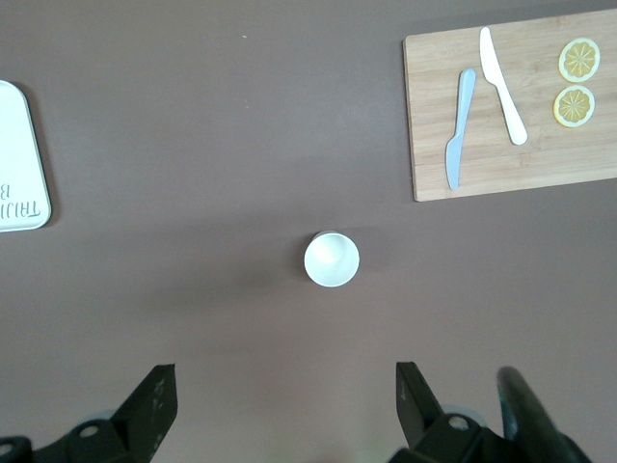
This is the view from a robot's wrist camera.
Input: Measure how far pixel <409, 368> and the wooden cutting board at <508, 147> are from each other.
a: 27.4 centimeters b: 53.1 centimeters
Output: b
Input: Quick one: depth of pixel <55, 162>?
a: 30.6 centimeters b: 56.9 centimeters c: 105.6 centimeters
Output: b
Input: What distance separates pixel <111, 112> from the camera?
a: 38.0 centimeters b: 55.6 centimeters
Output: b
